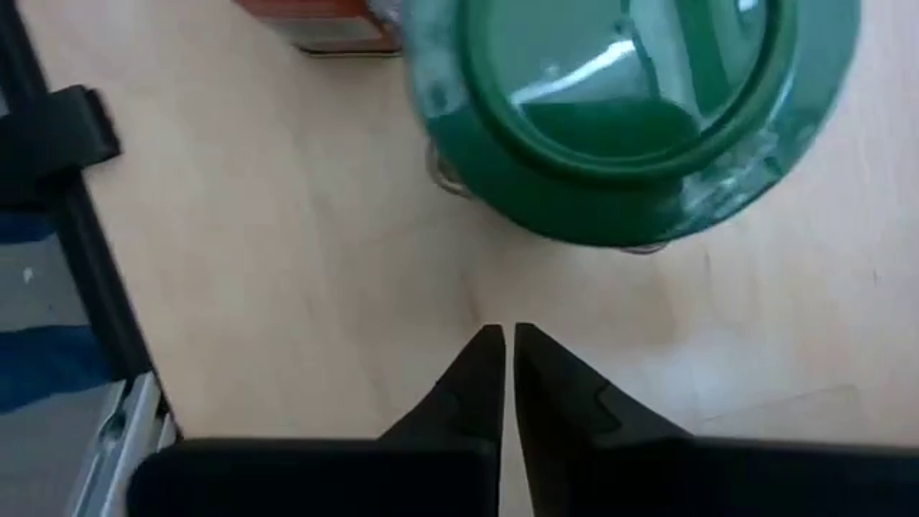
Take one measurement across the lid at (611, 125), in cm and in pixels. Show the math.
Actual span ≈ 3.9 cm
Edge pixels: (424, 125), (820, 125)
Span in pixels = 820 − 424 = 396 px
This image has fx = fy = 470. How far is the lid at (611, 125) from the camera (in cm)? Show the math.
Distance from the camera = focal length × actual span / span in pixels = 470 × 3.9 / 396 = 4.6 cm
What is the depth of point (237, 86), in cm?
16.1
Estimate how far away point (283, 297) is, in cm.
16.7
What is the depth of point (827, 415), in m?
0.149
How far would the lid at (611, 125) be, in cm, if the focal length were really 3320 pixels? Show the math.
Distance from the camera = focal length × actual span / span in pixels = 3320 × 3.9 / 396 = 32.7 cm
